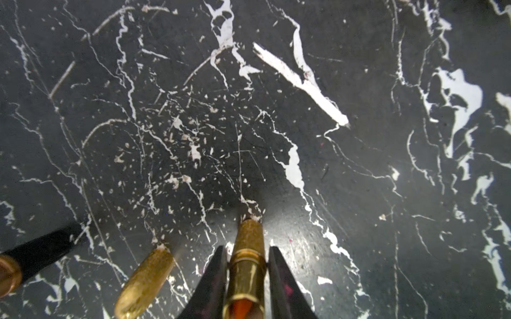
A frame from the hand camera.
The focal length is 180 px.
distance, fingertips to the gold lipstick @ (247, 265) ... 1.2cm
